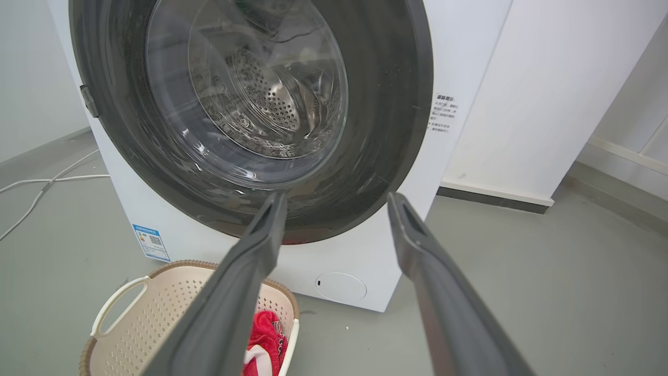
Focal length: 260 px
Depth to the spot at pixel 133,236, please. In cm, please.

Approx. 75.1 cm

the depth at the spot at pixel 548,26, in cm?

Approx. 70.1 cm

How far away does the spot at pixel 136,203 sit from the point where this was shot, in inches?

Approx. 21.5 in

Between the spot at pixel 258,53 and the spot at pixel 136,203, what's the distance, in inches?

Approx. 16.6 in

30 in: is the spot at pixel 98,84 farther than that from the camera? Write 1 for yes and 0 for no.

0

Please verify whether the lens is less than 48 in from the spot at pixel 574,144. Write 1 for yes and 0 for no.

1

